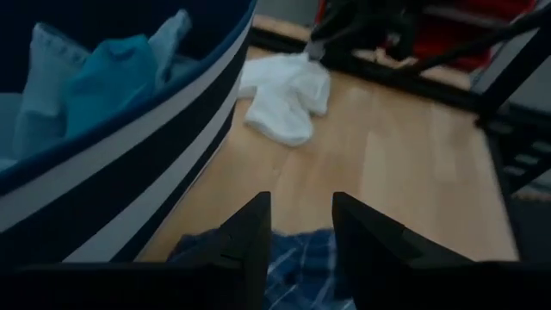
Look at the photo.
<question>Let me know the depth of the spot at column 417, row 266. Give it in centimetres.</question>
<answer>5.6 cm.</answer>
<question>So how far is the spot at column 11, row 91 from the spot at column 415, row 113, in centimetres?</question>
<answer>72.9 cm.</answer>
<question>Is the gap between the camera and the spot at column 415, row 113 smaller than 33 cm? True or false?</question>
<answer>False.</answer>
